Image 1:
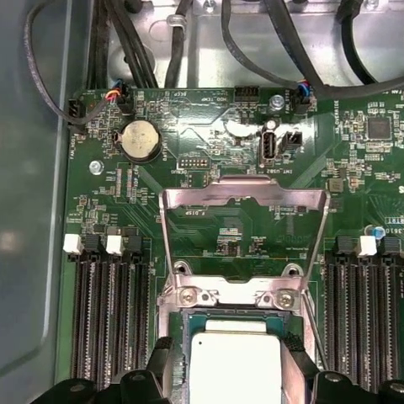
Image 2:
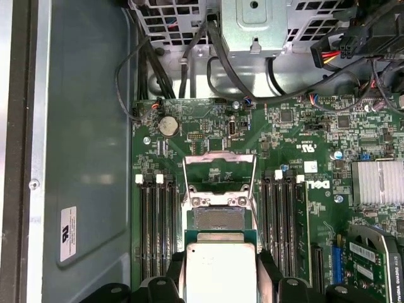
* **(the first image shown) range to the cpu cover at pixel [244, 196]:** 169 mm.
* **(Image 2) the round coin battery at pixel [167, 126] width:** 22 mm.
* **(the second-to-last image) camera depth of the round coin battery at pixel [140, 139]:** 172 mm.
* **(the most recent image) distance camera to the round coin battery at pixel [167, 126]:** 260 mm.
